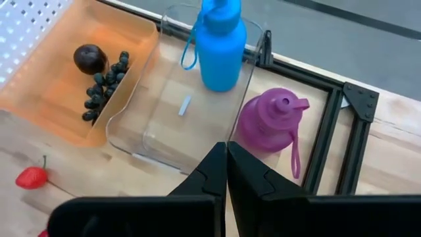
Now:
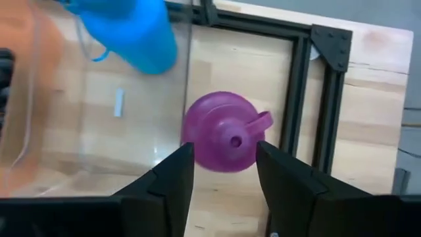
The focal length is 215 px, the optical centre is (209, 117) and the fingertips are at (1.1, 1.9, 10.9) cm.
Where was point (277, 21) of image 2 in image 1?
[318, 74]
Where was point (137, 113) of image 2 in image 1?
[196, 117]
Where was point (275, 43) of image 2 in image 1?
[314, 90]
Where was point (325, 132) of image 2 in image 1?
[348, 170]
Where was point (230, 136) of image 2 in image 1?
[283, 97]
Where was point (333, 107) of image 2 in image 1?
[357, 149]
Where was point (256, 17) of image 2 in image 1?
[301, 68]
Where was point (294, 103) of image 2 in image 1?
[323, 138]
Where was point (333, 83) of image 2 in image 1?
[359, 130]
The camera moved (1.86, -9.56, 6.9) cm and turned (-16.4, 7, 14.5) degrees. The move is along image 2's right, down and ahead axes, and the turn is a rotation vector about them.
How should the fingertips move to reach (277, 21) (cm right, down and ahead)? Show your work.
Same point in image 1: (318, 74)
Lens distortion: small
Without the rotation = (318, 74) rotated by (16.4, -7, -14.5) degrees = (275, -17)
Shift in y = -17 - 21 = -38 px
Pixels from centre = -17 - 117 = -134 px
Depth = (focal length * move down - pixels from centre * move ahead) / shift = (215 * (-9.56) - (-134) * 6.9) / (-38) = (-2055.4 - (-924.6)) / (-38) = -1130.8 / (-38) = 29.8 cm
Right of the camera ≈ 9.5 cm
Down from the camera ≈ -13.4 cm
Offset = (right, down, depth) - fingertips = (9.5, -13.4, 29.8) - (1.1, 1.9, 10.9) = (8.4, -15.3, 18.9) cm
Between the fingers? no
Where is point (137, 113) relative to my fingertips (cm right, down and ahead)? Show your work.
Same point in image 1: (196, 117)
Lens distortion: small
Without the rotation = (196, 117) rotated by (16.4, -7, -14.5) degrees = (161, 61)
Shift in y = 61 - 113 = -52 px
Pixels from centre = 61 - 117 = -56 px
Depth = (focal length * move down - pixels from centre * move ahead) / shift = (215 * (-9.56) - (-56) * 6.9) / (-52) = (-2055.4 - (-386.4)) / (-52) = -1669 / (-52) = 32.1 cm
Right of the camera = (x - centre x) * depth / focal length = (137 - 209) * 32.1 / 215 = -10.7 cm
Down from the camera = (y - centre y) * depth / focal length = (113 - 117) * 32.1 / 215 = -0.6 cm
Offset = (right, down, depth) - fingertips = (-10.7, -0.6, 32.1) - (1.1, 1.9, 10.9) = (-11.8, -2.5, 21.2) cm
Between the fingers? no
